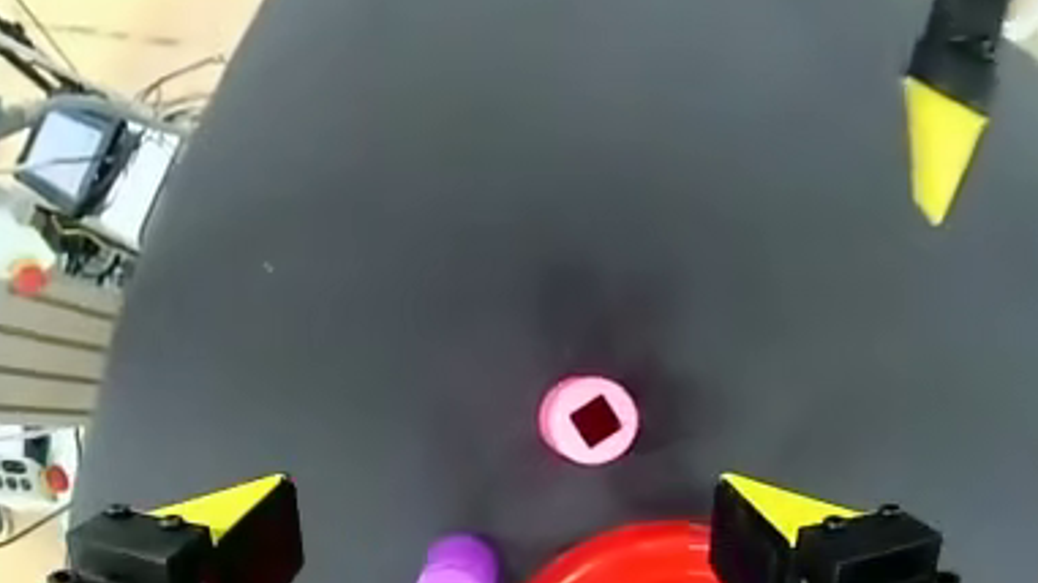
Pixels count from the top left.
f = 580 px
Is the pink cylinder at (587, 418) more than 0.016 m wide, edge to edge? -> yes
